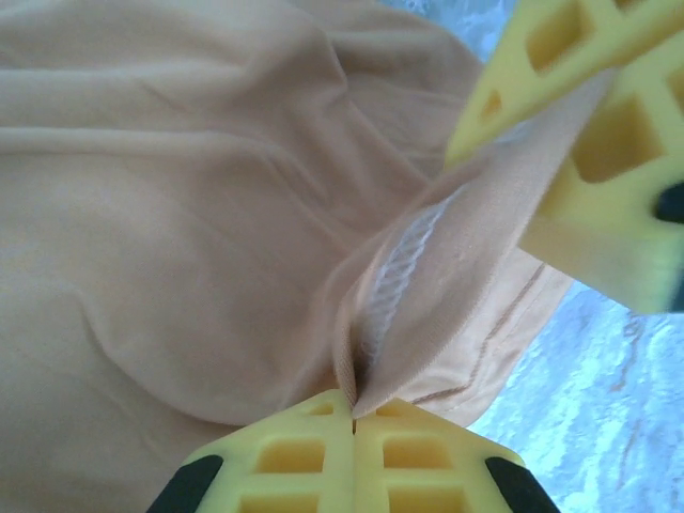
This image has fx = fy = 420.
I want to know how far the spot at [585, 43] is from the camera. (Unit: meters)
Roughly 0.063 m from the viewpoint.
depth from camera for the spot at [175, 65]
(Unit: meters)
0.139 m from the camera.
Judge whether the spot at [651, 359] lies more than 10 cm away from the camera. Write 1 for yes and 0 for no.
1
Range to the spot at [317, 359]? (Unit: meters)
I'd estimate 0.131 m.
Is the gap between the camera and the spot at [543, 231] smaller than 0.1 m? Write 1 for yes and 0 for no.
1
